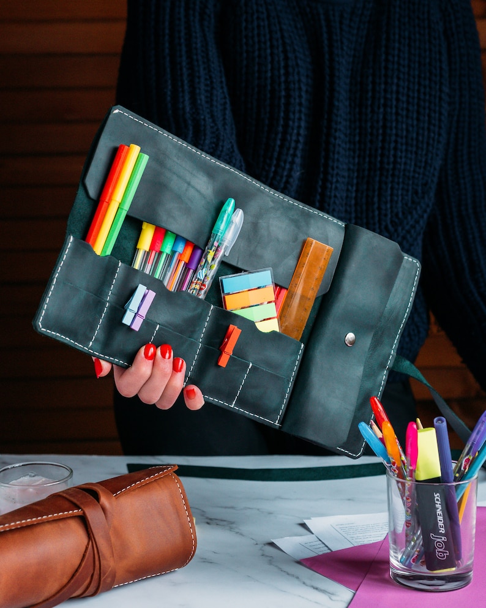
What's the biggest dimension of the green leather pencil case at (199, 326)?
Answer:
32.9 cm.
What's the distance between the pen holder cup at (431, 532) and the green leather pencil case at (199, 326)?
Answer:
28.0 cm.
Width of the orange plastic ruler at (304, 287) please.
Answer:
2.7 cm.
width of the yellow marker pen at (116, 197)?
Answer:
0.9 cm.
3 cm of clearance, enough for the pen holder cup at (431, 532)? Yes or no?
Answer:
No.
